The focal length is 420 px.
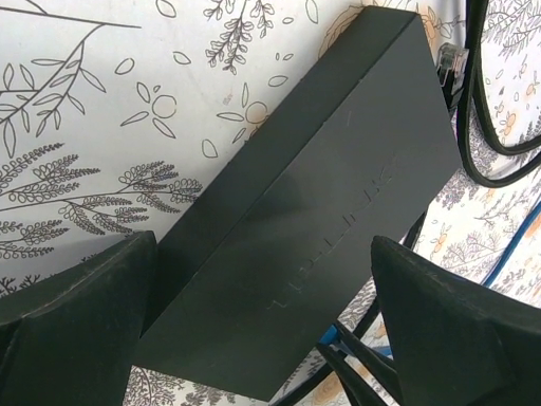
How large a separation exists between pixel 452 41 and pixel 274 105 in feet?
0.369

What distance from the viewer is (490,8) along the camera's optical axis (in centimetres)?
21.5

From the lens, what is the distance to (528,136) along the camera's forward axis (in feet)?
1.054

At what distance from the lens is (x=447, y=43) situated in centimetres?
20.4

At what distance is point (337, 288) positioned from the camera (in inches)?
7.53

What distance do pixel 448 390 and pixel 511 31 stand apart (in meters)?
0.229

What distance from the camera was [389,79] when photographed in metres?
0.149

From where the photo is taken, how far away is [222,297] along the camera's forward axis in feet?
0.497

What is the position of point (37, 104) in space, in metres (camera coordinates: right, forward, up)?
(-0.063, 0.110, 0.027)

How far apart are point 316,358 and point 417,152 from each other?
0.520ft

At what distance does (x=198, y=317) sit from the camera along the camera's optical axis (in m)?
0.149

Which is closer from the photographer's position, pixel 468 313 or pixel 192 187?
pixel 468 313

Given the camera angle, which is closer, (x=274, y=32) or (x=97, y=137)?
(x=97, y=137)

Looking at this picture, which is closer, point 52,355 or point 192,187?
point 52,355

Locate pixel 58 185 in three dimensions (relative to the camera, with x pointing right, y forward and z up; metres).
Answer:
(-0.064, 0.123, 0.005)

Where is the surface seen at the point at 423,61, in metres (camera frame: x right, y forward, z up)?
(0.057, 0.154, 0.053)

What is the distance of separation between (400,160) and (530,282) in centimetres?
48.5

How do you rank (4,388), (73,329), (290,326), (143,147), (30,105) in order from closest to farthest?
1. (4,388)
2. (73,329)
3. (30,105)
4. (143,147)
5. (290,326)

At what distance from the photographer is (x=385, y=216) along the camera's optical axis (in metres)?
0.186

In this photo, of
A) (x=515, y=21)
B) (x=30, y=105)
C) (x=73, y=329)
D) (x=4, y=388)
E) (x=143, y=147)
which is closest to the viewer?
(x=4, y=388)

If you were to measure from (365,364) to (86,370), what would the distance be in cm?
17.1

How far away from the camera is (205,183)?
156 mm

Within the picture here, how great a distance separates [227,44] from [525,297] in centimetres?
59.1
